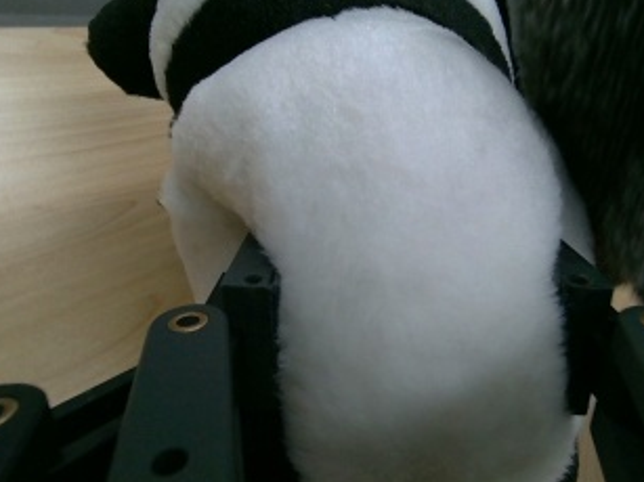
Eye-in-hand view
Q: Compute the depth of the surface at (x=282, y=126) in camera coordinates. Answer in millimetres. A rough figure will do.
A: 86 millimeters
Q: What is the depth value of the plush at (x=408, y=281)? Answer in millimetres. A rough figure will do.
A: 79 millimeters
Q: I need to know which is nearer the camera, the surface at (x=47, y=95) or the surface at (x=517, y=441).
A: the surface at (x=517, y=441)
